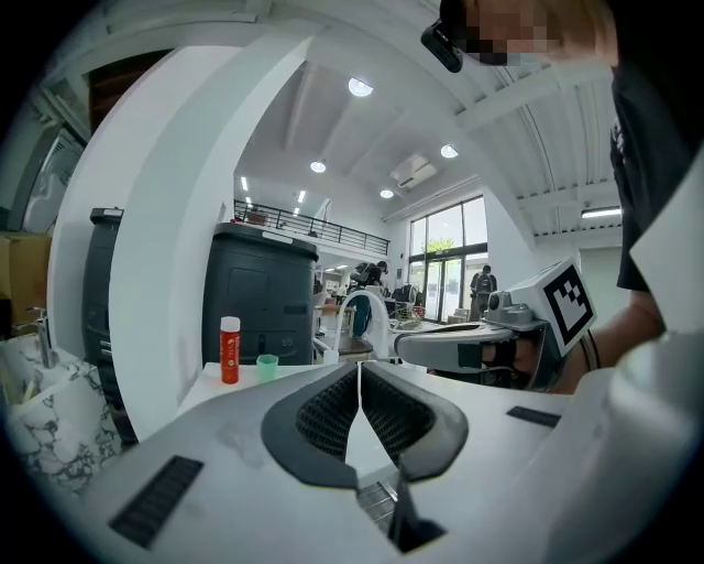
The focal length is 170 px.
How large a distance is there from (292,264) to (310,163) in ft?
20.175

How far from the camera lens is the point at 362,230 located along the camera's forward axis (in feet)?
22.685

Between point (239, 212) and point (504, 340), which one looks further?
point (239, 212)

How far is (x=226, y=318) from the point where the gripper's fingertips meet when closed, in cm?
50.2

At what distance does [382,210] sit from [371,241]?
1587 millimetres

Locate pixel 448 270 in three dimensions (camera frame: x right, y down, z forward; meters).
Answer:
(3.233, -0.354, 5.285)

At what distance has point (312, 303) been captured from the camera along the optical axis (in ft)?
2.728

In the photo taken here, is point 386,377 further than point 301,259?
No

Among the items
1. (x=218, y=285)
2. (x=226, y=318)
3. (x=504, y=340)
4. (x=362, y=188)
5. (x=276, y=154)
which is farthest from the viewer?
(x=362, y=188)

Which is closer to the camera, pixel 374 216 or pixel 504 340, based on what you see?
pixel 504 340

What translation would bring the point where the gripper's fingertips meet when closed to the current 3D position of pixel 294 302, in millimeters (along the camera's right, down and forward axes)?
(-289, 48, 637)

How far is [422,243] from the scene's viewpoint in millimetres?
6260

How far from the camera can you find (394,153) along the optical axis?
14.691 ft

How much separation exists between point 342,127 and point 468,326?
571.5 centimetres

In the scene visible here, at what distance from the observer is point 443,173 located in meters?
4.600

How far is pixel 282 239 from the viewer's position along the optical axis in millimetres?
643

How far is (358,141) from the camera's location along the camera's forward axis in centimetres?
421.8

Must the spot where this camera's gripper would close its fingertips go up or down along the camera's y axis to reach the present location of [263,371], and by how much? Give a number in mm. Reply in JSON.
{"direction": "down", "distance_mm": 231}

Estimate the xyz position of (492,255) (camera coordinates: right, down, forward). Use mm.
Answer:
(3675, -686, 3668)

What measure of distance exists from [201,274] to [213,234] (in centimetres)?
18.0

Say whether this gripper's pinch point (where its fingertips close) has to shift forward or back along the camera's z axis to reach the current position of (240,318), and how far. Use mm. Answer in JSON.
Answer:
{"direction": "forward", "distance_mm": 479}

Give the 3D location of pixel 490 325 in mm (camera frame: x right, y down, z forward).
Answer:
(140, 46, 141)

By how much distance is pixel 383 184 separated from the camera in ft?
19.797

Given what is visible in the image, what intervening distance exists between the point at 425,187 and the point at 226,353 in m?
6.800

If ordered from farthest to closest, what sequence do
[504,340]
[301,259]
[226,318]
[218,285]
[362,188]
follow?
[362,188] → [301,259] → [218,285] → [226,318] → [504,340]

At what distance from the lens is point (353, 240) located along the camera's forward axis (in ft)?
22.425

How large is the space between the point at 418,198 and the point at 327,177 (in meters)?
3.545
